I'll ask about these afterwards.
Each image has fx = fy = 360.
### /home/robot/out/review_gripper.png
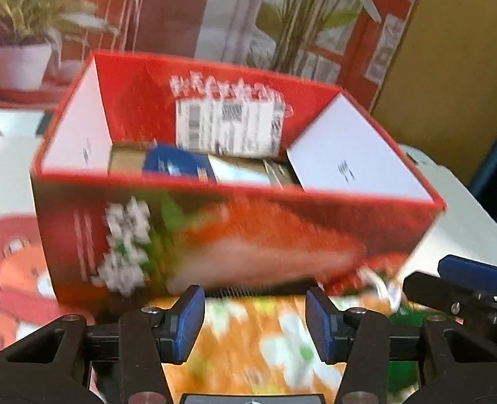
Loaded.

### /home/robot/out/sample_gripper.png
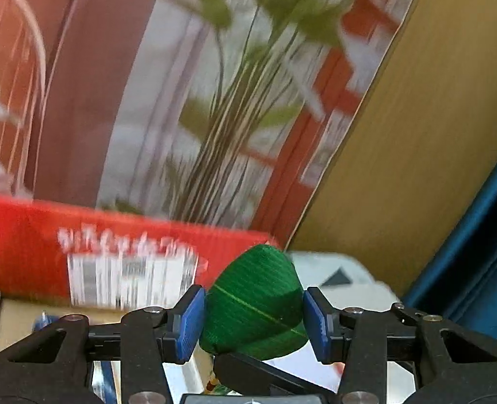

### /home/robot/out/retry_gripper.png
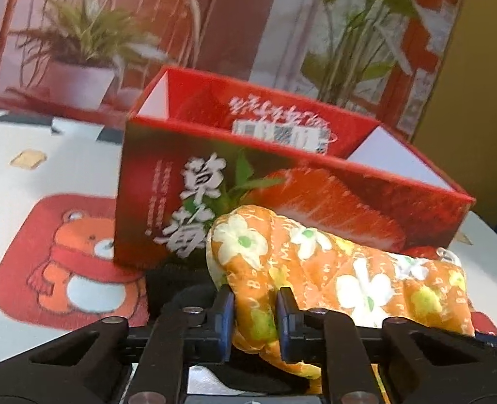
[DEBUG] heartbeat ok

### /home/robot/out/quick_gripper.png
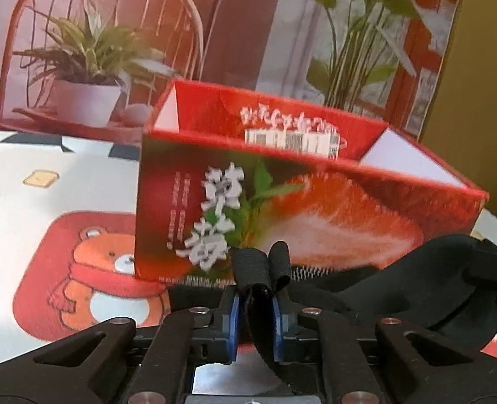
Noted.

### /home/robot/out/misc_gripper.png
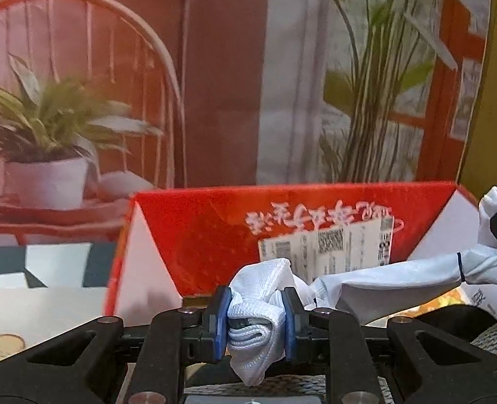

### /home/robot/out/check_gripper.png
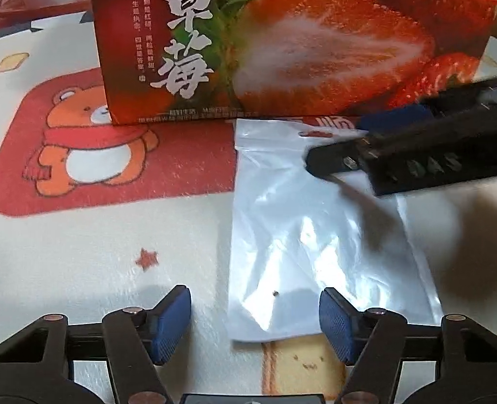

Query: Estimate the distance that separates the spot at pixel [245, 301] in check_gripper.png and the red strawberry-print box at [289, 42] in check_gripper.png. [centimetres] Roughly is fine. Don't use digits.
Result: seventeen centimetres
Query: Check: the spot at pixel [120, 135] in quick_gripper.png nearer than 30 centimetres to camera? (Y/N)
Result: N
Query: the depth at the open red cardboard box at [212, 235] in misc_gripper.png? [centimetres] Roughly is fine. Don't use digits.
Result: thirty-one centimetres
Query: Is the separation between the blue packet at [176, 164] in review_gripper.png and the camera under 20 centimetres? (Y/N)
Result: N
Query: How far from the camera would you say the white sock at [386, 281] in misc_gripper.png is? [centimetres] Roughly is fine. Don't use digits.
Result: seventeen centimetres
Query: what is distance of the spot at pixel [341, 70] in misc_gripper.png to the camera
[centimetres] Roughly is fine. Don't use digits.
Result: fifty centimetres
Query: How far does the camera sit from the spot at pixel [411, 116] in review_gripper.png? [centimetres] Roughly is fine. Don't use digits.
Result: seventy-four centimetres
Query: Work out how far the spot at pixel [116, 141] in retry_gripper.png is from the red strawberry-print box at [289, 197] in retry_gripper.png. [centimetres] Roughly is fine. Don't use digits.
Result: thirty-four centimetres
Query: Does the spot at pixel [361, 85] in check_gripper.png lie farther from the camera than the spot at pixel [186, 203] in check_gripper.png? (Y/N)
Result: Y
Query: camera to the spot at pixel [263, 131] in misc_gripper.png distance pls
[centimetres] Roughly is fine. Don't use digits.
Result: fifty-four centimetres
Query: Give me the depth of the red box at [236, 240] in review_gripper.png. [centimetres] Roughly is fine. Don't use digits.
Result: twenty-four centimetres
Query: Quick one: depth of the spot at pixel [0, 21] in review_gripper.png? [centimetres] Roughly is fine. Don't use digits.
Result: forty-six centimetres
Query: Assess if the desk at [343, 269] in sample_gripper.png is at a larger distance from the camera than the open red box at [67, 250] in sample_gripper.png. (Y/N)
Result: Y
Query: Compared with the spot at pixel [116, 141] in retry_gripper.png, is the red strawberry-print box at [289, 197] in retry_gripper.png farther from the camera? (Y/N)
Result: N
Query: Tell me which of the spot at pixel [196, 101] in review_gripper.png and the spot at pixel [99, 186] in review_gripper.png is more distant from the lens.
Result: the spot at pixel [196, 101] in review_gripper.png
